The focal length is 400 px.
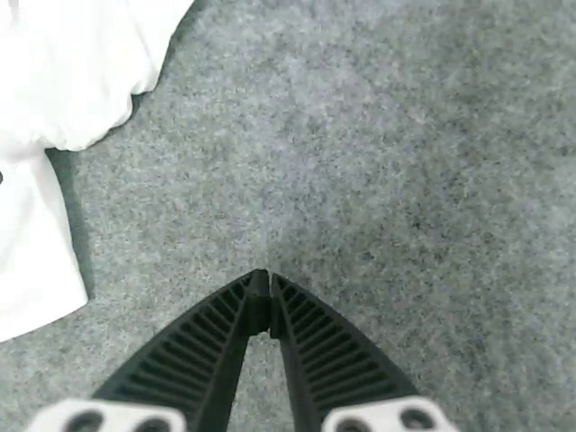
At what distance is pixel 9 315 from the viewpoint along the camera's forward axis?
145 mm

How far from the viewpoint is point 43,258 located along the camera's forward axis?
145mm

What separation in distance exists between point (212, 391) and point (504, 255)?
0.350 ft

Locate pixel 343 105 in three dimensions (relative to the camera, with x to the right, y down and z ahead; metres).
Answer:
(0.017, -0.040, 0.148)

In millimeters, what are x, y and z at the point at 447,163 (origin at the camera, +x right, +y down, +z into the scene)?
(53, -19, 143)

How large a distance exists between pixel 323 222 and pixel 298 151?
2.8 centimetres

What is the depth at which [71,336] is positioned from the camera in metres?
0.144

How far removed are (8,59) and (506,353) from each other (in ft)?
0.665

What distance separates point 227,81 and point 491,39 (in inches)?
3.86

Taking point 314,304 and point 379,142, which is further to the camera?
point 379,142

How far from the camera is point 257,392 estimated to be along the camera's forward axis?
0.138m

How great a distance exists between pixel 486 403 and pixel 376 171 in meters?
0.085

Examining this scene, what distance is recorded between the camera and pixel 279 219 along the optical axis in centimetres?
14.5

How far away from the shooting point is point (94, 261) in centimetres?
14.7

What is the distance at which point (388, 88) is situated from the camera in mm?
148

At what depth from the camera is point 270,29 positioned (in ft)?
0.505

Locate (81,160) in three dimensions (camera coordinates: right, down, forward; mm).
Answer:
(-81, -21, 153)

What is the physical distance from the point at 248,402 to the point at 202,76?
0.389 feet

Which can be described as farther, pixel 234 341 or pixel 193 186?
pixel 193 186

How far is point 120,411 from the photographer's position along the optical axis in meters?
0.068
